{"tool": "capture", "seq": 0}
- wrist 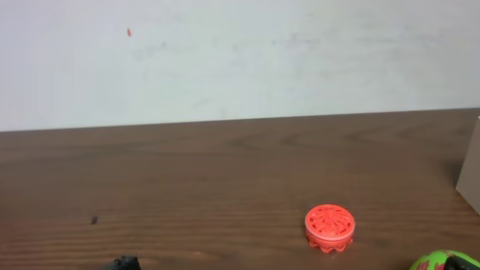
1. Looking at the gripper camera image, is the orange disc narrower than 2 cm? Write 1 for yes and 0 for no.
0
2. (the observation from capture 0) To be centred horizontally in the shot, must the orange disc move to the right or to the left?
Left.
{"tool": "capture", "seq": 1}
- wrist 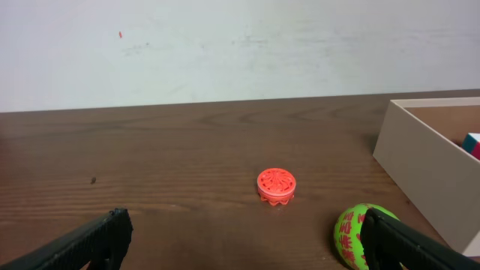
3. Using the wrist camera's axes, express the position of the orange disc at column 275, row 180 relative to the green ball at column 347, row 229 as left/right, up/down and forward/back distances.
5.5 cm left, 2.8 cm up, 10.2 cm forward.
